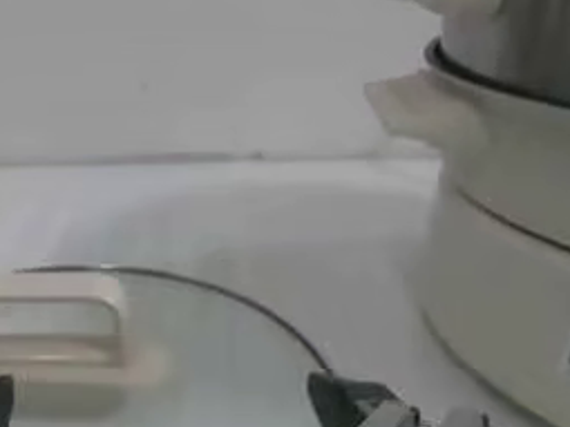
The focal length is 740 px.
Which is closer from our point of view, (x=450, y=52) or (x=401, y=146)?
(x=450, y=52)

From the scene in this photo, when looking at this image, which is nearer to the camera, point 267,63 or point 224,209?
point 224,209

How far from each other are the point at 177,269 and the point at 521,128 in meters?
0.246

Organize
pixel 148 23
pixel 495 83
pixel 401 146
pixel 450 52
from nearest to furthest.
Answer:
pixel 495 83, pixel 450 52, pixel 148 23, pixel 401 146

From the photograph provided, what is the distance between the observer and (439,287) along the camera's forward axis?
0.404 metres

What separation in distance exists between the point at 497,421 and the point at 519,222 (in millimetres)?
94

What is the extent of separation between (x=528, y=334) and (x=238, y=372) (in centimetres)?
13.4

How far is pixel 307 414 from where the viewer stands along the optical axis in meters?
0.353

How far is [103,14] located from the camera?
0.636 m

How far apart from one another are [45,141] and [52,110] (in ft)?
0.104

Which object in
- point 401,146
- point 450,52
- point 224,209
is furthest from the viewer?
point 401,146

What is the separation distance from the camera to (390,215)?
58.0 cm

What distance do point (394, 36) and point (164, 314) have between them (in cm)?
36.1

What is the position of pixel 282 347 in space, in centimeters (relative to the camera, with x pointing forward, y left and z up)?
(40.1, 0.3, -7.1)

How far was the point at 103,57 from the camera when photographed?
650 mm

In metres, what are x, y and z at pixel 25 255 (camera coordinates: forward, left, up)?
(0.500, 0.184, -0.030)

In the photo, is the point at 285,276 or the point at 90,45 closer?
the point at 285,276

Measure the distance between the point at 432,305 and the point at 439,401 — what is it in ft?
0.193

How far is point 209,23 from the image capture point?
649mm

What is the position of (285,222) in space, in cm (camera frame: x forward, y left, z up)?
(56.7, 0.3, -0.7)

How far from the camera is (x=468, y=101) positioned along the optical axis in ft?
1.125

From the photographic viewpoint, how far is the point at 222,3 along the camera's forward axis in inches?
25.32

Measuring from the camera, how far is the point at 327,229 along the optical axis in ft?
1.823
